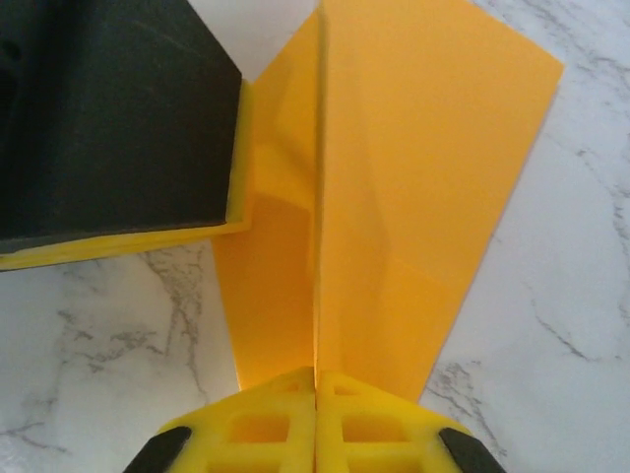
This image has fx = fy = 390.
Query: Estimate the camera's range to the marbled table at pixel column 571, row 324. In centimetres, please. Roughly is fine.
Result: 12 cm
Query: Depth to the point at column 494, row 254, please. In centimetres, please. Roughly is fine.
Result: 12 cm
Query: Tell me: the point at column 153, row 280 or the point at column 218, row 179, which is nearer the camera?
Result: The point at column 218, row 179
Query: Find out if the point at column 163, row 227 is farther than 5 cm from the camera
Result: Yes
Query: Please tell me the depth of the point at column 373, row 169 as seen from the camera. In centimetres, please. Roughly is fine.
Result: 13 cm
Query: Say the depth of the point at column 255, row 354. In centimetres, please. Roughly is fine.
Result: 11 cm
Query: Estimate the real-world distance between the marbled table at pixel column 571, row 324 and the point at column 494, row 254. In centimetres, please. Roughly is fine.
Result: 3 cm
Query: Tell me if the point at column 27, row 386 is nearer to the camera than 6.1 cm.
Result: No
